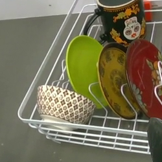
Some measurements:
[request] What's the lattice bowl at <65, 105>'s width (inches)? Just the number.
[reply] 3.9
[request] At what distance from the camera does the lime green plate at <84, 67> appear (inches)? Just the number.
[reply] 19.5
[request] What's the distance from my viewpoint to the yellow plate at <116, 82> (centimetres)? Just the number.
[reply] 49.1
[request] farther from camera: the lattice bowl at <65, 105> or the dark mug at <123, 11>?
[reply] dark mug
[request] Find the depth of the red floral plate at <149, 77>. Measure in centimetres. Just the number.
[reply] 45.4
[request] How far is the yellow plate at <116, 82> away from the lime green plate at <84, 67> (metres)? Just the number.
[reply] 0.069
